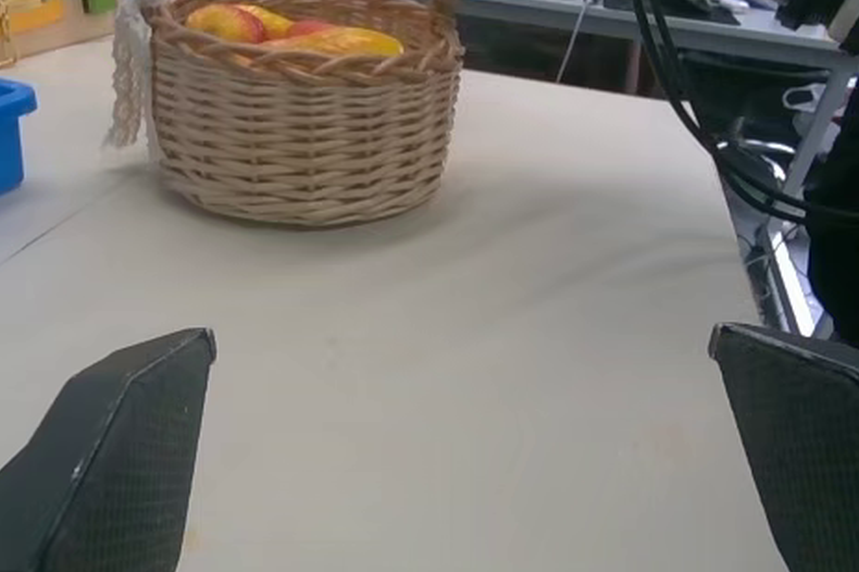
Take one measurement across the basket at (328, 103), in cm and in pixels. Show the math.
True span ≈ 17.1 cm
Edges: (150, 99), (451, 107)
Apparent span = √((451 - 150)² + (107 - 99)²) = 301 px
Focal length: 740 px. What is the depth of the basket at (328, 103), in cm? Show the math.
Depth = focal length · true span / apparent span = 740 · 17.1 / 301 = 42.0 cm
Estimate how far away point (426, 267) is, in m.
0.402
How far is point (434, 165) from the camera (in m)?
0.444
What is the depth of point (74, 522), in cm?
6.0
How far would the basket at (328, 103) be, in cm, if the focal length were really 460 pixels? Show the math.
Depth = focal length · true span / apparent span = 460 · 17.1 / 301 = 26.1 cm
